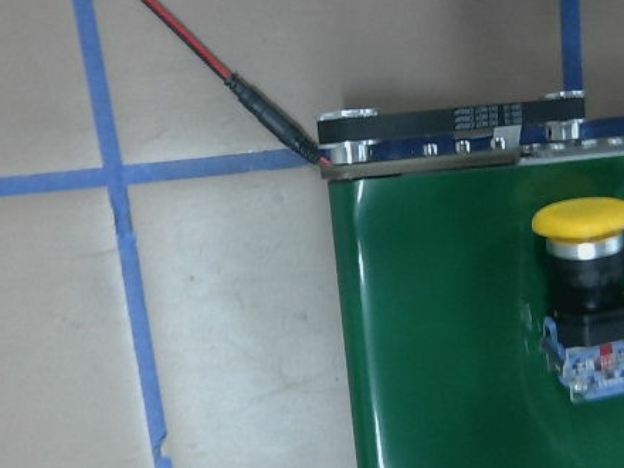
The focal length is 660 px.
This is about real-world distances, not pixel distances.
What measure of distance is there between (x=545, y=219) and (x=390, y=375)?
9.4cm

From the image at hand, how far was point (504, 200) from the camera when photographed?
10.66 inches

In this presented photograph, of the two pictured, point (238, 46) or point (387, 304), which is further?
point (238, 46)

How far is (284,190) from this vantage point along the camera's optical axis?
34.5 cm

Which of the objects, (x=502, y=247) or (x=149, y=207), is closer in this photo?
(x=502, y=247)

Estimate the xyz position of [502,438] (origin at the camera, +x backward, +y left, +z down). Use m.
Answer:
(-0.287, -0.085, 0.092)

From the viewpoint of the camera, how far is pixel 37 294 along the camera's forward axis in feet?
1.180

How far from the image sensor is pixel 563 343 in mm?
265

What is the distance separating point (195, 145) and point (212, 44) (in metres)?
0.051

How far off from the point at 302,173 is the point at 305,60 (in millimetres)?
57

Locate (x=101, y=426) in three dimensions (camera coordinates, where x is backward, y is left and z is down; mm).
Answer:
(-371, 117, 107)

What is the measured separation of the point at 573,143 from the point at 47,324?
28.4 centimetres

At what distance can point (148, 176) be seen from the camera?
347 mm

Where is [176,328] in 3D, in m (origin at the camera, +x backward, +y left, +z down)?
(-0.360, 0.073, 0.051)

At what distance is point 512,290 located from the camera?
0.277 meters

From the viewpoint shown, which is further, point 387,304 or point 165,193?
point 165,193

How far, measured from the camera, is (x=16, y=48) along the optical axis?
1.113 ft

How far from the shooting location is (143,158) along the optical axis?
34.6cm

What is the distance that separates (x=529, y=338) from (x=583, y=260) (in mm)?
43

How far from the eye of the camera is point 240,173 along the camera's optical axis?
0.345 metres

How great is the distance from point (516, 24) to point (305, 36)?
106mm
